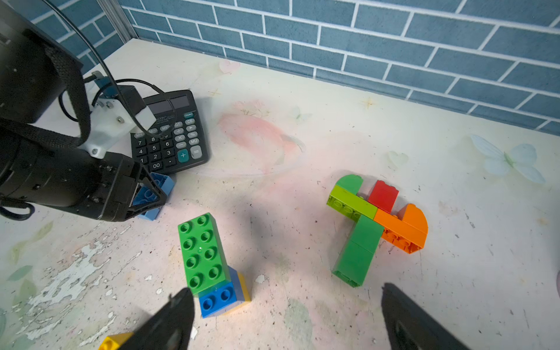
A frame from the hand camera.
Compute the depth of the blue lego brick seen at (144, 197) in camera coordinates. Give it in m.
The camera is 0.278 m from the blue lego brick seen at (144, 197).
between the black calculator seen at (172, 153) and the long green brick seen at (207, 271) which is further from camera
I'd go with the black calculator.
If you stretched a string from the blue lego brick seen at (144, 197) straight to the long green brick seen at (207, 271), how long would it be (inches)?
Best guess: 7.0 in.
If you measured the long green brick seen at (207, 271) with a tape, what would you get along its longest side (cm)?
Roughly 6.3 cm.
